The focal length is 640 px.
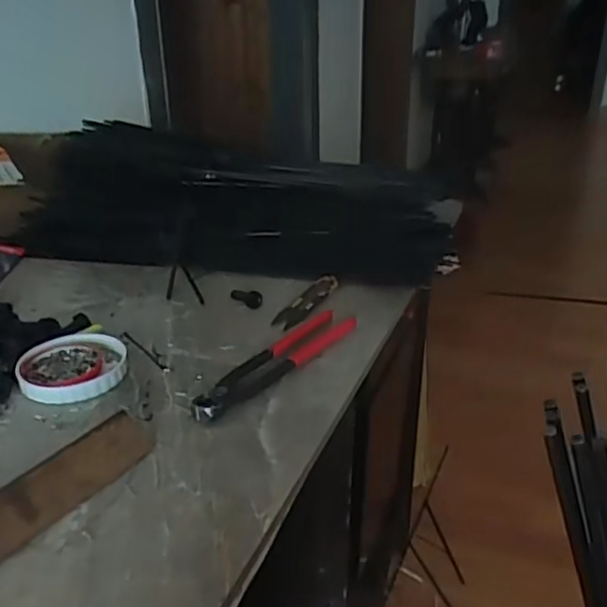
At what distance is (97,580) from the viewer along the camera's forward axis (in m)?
0.362

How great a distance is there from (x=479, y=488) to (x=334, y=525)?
0.829 metres

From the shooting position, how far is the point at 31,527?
39.7cm

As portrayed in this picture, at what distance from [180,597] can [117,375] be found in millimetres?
239

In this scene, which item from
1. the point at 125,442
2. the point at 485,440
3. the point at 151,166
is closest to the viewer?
the point at 125,442

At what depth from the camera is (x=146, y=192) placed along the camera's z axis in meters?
0.922

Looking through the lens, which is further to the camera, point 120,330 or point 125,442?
point 120,330

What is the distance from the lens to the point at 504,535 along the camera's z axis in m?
1.463

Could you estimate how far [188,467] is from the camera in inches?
17.71

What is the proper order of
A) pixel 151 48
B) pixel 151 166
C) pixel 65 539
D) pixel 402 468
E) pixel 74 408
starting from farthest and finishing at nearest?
pixel 151 48
pixel 402 468
pixel 151 166
pixel 74 408
pixel 65 539

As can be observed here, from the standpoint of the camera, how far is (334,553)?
3.278 ft

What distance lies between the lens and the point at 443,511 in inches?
64.76

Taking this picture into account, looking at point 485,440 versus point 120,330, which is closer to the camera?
point 120,330

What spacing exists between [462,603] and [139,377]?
1.029m

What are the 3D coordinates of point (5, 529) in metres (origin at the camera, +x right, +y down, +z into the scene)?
(-0.181, 0.136, 0.386)

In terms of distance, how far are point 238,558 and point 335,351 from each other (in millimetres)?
253

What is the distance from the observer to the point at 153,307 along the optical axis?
0.688 m

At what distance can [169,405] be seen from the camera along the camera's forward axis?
51.8 cm

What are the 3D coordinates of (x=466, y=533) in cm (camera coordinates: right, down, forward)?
(37.8, 53.5, 148.0)

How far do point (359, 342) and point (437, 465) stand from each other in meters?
1.133

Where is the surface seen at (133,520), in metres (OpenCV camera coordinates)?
(-0.108, 0.138, 0.404)

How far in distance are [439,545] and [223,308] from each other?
1.002 metres

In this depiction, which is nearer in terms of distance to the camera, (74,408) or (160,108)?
(74,408)
